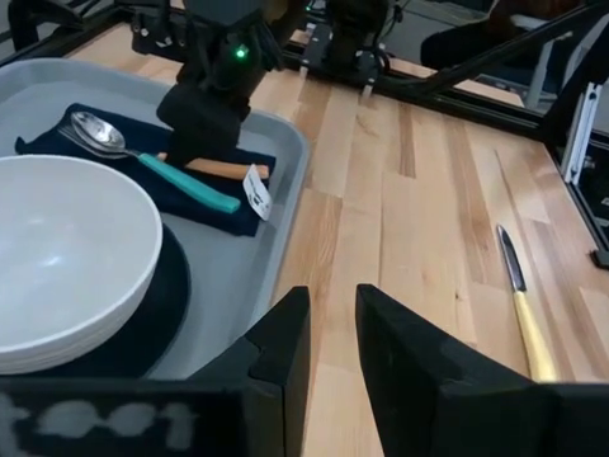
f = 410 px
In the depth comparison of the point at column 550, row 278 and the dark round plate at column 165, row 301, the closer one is the dark round plate at column 165, row 301.
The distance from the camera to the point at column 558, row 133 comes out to 0.66m.
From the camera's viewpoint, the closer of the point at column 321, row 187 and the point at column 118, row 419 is the point at column 118, row 419.
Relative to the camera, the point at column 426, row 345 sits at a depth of 0.07m.
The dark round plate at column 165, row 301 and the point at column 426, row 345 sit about 0.25m from each other.
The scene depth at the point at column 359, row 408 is 0.29m.
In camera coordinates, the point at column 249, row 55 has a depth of 0.33m.
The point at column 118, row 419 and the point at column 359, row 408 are 0.28m apart.
